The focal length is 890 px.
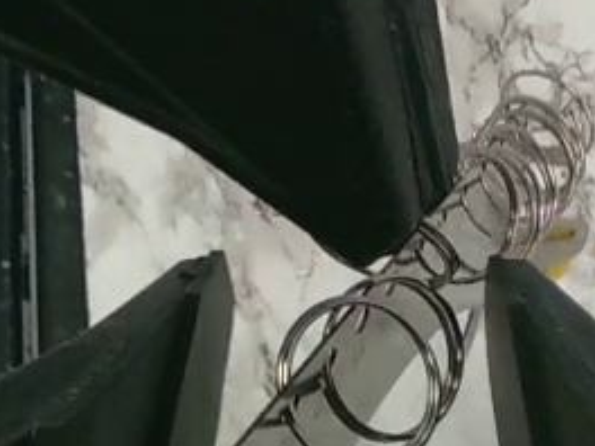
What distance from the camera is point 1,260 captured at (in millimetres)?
379

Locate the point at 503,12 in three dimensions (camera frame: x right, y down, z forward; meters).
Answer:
(0.086, -0.088, 0.359)

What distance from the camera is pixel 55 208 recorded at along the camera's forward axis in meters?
0.386

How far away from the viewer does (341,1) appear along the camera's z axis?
8.6cm

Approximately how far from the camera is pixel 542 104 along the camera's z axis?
326 mm

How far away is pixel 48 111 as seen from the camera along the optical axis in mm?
411

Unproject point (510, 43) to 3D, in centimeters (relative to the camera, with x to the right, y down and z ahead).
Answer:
(8.7, -7.3, 35.2)

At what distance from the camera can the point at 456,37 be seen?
1.181 ft

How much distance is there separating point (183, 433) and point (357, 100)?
0.167 ft

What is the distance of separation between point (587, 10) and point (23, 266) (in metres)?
0.254

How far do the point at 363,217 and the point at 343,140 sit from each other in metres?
0.011

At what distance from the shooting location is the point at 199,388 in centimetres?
12.5

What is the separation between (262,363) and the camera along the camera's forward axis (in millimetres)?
323

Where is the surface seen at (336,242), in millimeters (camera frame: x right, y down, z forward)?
(5, 2, 108)

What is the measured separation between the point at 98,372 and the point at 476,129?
0.849 feet

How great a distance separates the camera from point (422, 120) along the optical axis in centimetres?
10.2
